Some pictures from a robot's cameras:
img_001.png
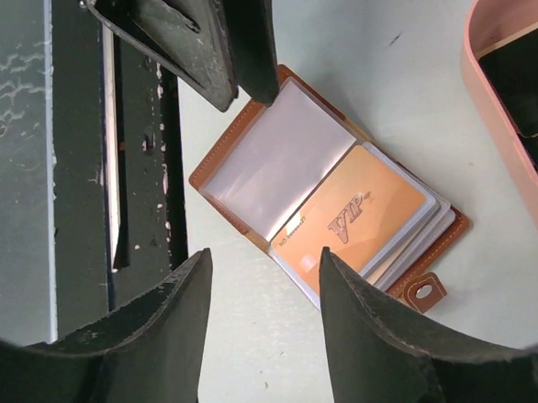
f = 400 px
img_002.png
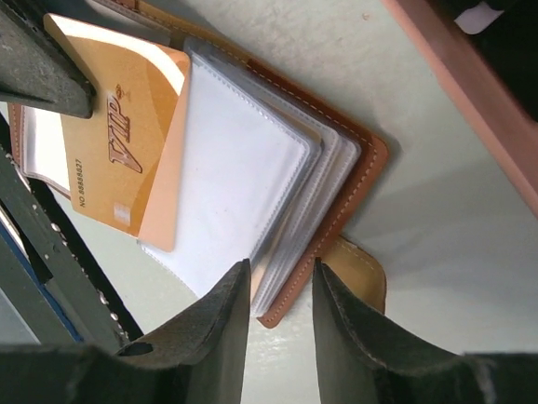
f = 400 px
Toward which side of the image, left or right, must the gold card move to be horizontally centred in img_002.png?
Right.

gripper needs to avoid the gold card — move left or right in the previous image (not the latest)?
Left.

